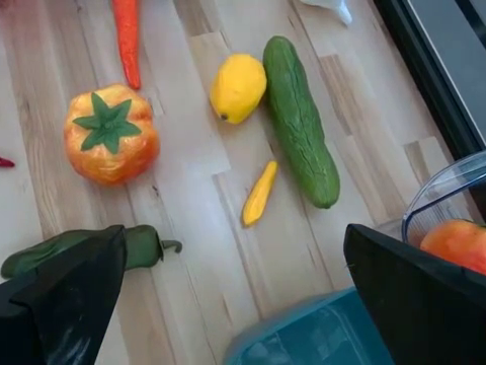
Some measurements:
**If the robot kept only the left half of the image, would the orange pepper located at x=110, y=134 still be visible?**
yes

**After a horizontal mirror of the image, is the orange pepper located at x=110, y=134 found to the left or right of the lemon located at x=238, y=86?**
right

